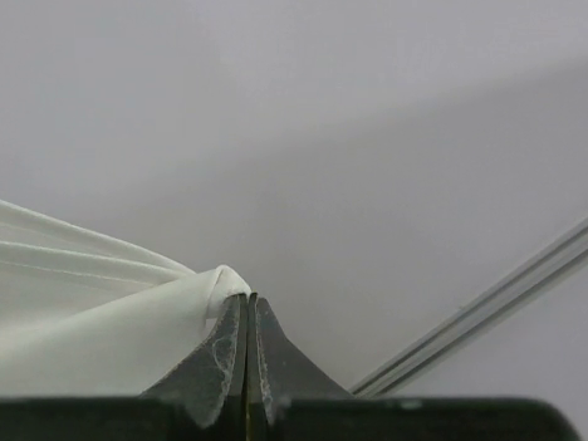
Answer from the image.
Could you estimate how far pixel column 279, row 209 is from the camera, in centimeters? 59.5cm
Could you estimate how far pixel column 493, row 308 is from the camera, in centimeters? 63.6cm
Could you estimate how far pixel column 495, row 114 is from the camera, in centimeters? 52.9cm
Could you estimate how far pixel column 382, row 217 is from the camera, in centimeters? 59.7cm
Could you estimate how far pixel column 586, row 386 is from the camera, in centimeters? 50.0cm
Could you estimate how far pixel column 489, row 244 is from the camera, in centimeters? 61.0cm
